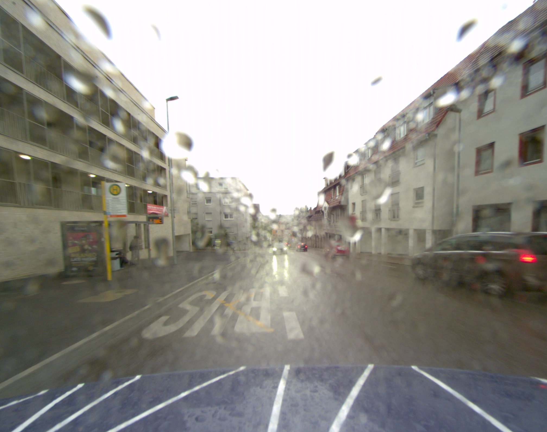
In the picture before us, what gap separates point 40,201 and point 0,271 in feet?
11.9

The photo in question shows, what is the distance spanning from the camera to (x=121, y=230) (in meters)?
15.3

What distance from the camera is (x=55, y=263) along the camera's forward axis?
1285cm

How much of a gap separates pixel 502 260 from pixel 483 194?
7.90 meters

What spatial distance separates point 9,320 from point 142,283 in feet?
14.6

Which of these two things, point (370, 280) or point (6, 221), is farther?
point (6, 221)

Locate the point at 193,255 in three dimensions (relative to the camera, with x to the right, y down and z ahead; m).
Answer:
(-9.17, 4.72, 29.05)

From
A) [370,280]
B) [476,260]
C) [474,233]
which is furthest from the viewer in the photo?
[474,233]

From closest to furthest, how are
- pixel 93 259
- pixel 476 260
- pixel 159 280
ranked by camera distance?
pixel 476 260
pixel 159 280
pixel 93 259

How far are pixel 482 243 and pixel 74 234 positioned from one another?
14.7 meters

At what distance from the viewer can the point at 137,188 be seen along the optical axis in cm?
2208

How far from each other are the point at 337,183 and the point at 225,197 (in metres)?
21.6

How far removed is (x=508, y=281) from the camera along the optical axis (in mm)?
5082

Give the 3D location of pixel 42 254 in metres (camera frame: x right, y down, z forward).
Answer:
(-10.78, 1.86, 12.19)

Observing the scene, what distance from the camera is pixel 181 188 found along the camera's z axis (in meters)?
32.8

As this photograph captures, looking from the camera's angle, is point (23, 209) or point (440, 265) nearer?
point (440, 265)

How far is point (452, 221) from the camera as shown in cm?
1459

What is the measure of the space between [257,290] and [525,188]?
11459 millimetres

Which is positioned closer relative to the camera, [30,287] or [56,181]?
[30,287]

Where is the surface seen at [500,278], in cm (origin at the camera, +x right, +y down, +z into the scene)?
(528, 145, 531)

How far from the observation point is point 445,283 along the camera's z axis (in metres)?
7.09

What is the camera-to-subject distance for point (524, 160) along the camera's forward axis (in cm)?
980

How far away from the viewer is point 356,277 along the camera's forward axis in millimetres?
9763
